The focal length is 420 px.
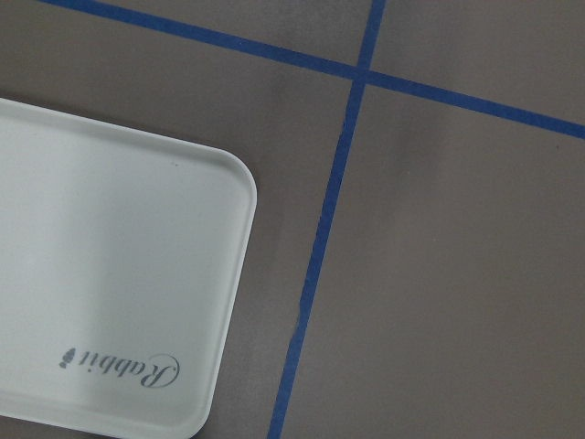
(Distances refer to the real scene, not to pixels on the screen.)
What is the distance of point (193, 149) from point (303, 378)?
0.20 metres

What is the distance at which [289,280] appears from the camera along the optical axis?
326mm

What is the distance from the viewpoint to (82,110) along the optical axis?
0.31 metres

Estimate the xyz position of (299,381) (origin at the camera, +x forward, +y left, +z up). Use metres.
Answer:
(0.330, -0.005, -0.128)

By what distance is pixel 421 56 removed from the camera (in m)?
0.32

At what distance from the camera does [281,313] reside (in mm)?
327

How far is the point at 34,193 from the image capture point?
30.9 cm

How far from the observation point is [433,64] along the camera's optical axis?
323 millimetres

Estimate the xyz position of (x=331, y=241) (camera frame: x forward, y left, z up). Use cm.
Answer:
(32.6, -3.0, -1.8)

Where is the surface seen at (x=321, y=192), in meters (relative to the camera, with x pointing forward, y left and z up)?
(0.324, -0.022, 0.020)

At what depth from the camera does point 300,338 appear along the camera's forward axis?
329 millimetres

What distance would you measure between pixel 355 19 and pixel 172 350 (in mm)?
286

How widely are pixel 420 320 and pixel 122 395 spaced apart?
0.778 ft

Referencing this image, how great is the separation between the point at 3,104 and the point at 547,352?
45.7 centimetres

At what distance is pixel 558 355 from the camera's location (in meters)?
0.34

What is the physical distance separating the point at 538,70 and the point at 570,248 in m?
0.14

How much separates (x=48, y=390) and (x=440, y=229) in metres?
0.32

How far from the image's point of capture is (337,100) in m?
0.32
